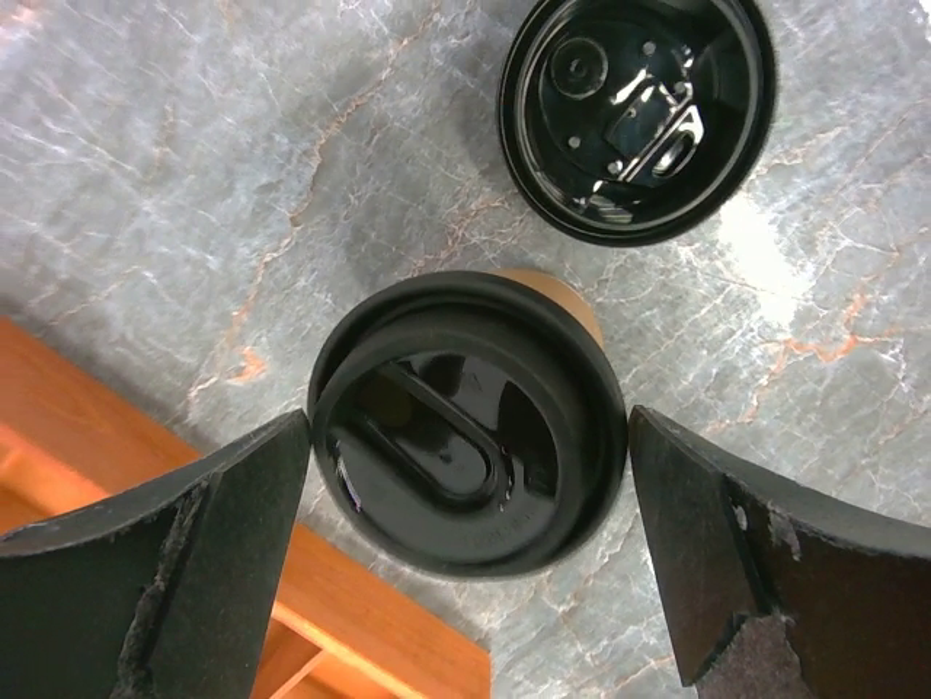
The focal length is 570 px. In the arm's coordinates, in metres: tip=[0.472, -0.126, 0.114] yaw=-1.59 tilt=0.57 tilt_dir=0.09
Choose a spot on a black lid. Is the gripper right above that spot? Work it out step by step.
Black lid: pixel (470, 428)
Where the gripper would land: (467, 422)
Error right in the picture ≈ 0.002 m
Error up in the picture ≈ 0.003 m
Picture right, in the arm's axes = (cos(yaw), sin(yaw)) = (cos(-1.59), sin(-1.59)) = (-0.019, -1.000)
Picture up, in the arm's axes = (-sin(yaw), cos(yaw)) = (1.000, -0.019)
Move = error right × picture right + error up × picture up = 0.002 × (-0.019, -1.000) + 0.003 × (1.000, -0.019) = (0.003, -0.002) m
New position = tip + move = (0.472, -0.126) + (0.003, -0.002) = (0.475, -0.128) m
Distance to move = √(0.003² + (-0.002)²) = 0.004 m
Lined up (within 0.02 m)? 0.004 < 0.02, so yes
